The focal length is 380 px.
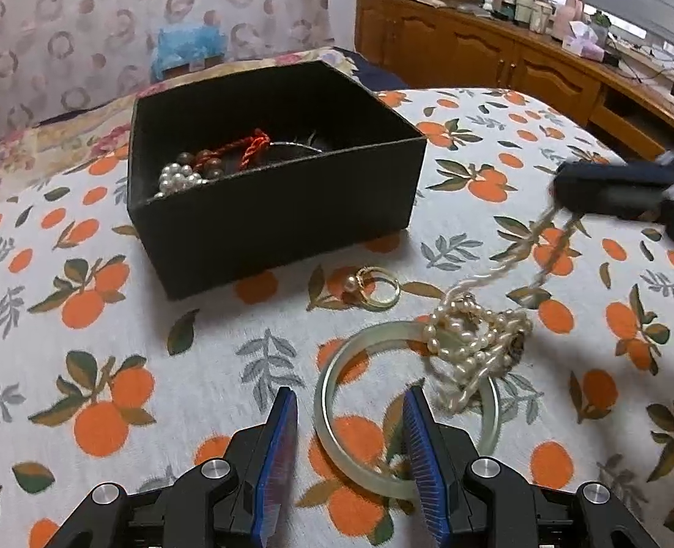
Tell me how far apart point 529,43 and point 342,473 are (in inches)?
58.72

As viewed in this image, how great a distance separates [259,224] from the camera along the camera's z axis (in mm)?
153

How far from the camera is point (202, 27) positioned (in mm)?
1544

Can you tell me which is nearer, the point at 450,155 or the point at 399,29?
the point at 450,155

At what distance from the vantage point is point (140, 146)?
0.569 ft

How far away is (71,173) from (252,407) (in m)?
0.246

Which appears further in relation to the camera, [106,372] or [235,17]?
[235,17]

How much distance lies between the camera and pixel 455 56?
1.392m

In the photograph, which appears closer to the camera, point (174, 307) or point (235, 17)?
point (174, 307)

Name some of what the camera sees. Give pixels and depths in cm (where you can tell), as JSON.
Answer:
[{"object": "orange-print cloth", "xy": [107, 353], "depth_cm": 14.3}, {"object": "pearl necklace", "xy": [481, 340]}, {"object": "pale green bangle", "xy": [352, 451]}, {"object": "black open box", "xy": [279, 194], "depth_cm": 14.6}, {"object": "wooden cabinet", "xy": [505, 59], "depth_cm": 118.0}]

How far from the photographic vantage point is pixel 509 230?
8.08 inches

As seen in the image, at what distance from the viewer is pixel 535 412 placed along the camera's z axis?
0.132m

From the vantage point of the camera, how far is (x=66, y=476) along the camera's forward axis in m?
0.104

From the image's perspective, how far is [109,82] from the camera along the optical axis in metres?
1.481

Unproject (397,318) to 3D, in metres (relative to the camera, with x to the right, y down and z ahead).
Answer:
(0.026, 0.019, 0.161)

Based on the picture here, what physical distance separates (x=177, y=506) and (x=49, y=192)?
0.894ft

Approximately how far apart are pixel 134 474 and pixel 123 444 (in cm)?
1.3

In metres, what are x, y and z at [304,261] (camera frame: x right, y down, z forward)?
(-0.016, -0.006, 0.181)
